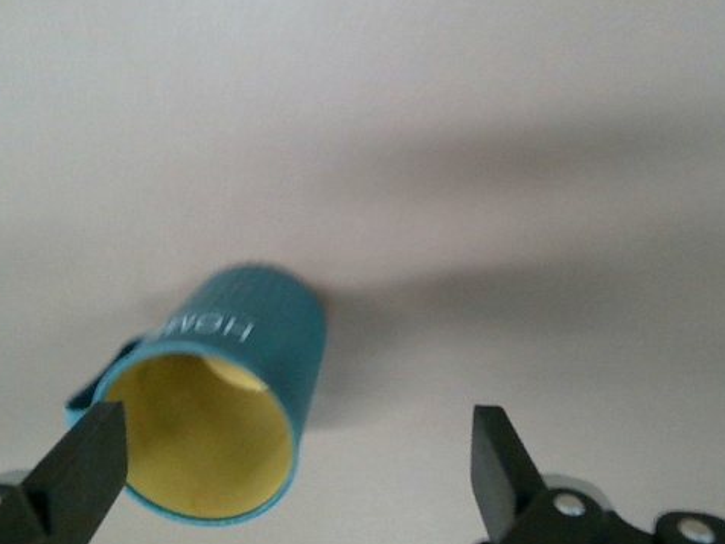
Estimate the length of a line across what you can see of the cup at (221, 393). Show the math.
Real size ≈ 7.9 cm
Edge pixels: (163, 324), (292, 477)
Size in pixels = √((292 − 163)² + (477 − 324)²) = 200 px
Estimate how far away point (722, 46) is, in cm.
25.5
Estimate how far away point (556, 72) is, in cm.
26.6
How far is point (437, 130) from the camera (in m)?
0.279
